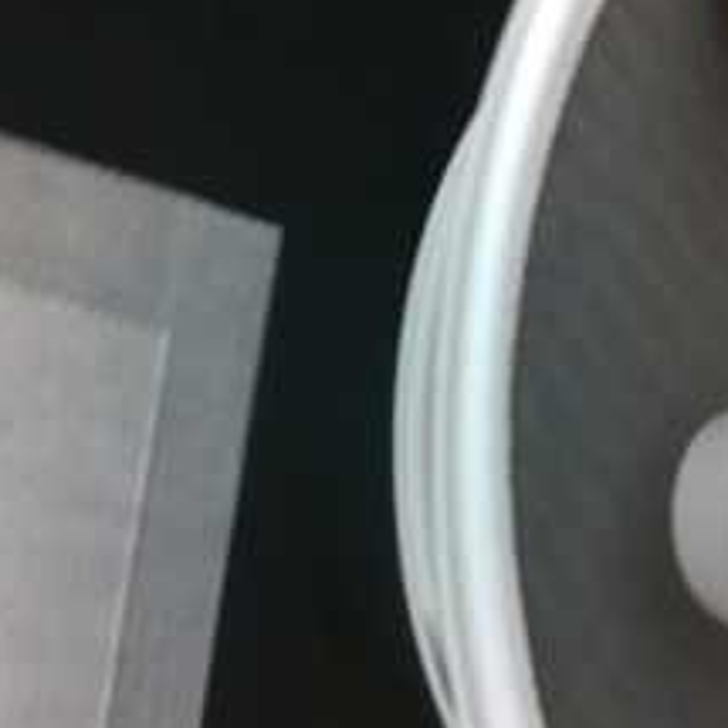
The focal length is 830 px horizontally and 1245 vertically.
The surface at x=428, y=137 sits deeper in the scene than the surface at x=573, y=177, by 177 mm.
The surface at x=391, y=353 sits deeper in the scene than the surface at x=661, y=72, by 167 mm.
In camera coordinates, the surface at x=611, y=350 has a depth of 219 mm.
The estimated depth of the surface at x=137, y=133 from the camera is 393 mm.
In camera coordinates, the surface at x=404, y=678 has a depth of 379 mm.
